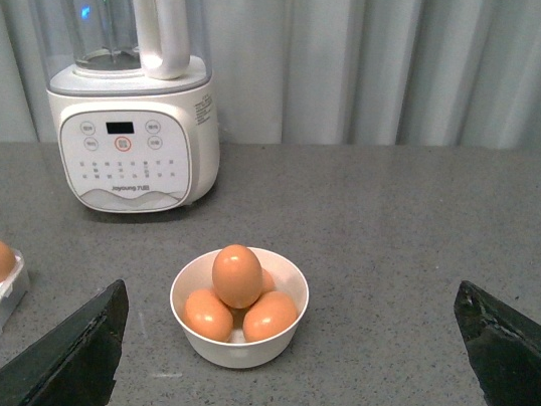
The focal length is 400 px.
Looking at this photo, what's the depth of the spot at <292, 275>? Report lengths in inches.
14.7 inches, roughly.
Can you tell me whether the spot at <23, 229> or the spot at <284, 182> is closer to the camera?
The closer one is the spot at <23, 229>.
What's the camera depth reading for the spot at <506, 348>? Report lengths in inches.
It's roughly 3.3 inches from the lens.
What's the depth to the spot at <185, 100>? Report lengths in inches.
It's roughly 17.8 inches from the lens.
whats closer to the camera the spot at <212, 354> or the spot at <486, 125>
The spot at <212, 354> is in front.
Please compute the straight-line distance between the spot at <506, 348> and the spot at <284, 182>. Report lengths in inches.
roughly 21.0 inches
